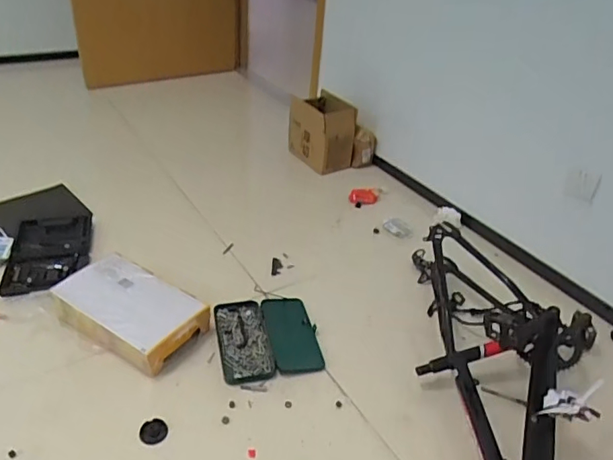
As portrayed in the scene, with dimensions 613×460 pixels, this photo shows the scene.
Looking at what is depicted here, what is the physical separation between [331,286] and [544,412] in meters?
0.63

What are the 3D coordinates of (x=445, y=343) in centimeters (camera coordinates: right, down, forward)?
(33.2, 26.9, 119.4)

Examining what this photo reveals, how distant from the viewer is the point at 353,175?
187.8cm

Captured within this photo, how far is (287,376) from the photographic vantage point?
116.1 centimetres

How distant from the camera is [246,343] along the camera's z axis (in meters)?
1.23

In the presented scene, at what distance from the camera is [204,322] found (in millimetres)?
1220

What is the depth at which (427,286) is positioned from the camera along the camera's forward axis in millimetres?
1469

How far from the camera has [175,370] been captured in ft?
3.77

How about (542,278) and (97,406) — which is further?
(542,278)

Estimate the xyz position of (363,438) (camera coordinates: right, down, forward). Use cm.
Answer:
(12.1, 44.0, 105.8)

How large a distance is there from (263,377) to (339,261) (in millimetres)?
482

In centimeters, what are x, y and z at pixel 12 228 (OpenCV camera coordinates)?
(-84.9, -0.3, 144.9)

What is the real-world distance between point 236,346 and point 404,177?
0.97 metres

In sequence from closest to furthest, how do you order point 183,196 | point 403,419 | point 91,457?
point 91,457
point 403,419
point 183,196

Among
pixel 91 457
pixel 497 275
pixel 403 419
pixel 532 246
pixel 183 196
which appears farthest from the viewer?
pixel 183 196

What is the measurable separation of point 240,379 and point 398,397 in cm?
36.2

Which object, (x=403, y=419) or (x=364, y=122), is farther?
(x=364, y=122)

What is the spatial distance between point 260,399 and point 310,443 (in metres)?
0.15

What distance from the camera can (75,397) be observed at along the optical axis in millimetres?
1070

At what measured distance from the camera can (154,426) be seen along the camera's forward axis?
3.390 ft

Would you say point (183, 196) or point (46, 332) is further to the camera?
point (183, 196)

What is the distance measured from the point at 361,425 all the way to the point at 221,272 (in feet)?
2.16

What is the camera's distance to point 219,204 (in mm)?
1674
